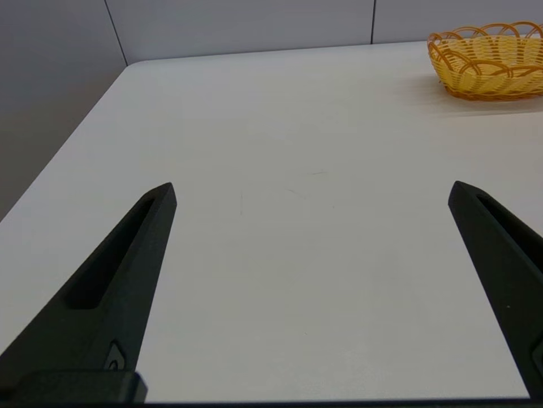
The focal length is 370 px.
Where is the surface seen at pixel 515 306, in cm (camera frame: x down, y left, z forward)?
(2.5, -5.8, 8.3)

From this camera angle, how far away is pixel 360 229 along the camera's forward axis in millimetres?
273

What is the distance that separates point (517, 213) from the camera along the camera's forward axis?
26.9cm

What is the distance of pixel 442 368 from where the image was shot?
7.43 inches

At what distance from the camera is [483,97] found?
406 millimetres

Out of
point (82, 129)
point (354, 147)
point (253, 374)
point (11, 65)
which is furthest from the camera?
point (11, 65)

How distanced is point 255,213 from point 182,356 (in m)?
0.125

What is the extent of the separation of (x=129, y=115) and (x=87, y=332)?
43.8 cm

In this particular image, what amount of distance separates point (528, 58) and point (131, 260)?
20.91 inches

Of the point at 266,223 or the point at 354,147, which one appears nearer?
the point at 266,223

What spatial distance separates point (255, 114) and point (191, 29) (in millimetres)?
248

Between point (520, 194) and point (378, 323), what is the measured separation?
176 mm

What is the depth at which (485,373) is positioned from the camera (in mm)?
184

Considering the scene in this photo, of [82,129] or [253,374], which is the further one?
[82,129]

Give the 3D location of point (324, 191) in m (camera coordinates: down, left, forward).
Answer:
(-0.011, -0.046, 0.312)

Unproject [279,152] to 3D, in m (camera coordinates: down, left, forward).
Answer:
(-0.051, -0.008, 0.365)

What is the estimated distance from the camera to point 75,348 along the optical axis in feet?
0.216

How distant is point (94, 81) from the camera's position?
0.639 metres

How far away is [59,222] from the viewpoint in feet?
1.032

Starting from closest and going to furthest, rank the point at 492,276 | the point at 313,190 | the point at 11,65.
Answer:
the point at 492,276, the point at 313,190, the point at 11,65

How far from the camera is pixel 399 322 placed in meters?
0.212

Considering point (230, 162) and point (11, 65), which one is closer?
point (230, 162)

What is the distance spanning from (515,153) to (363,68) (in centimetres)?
25.3
